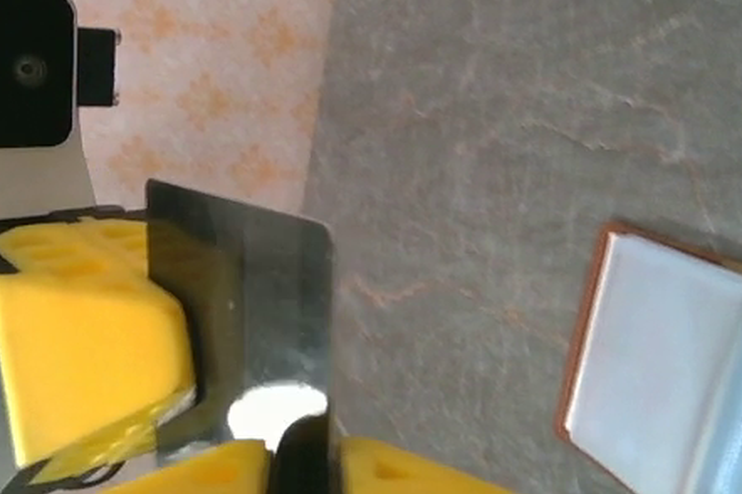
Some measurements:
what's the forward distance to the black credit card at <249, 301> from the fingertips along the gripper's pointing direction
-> 12 millimeters
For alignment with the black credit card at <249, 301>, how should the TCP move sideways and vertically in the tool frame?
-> left: 8 millimeters, then up: 20 millimeters
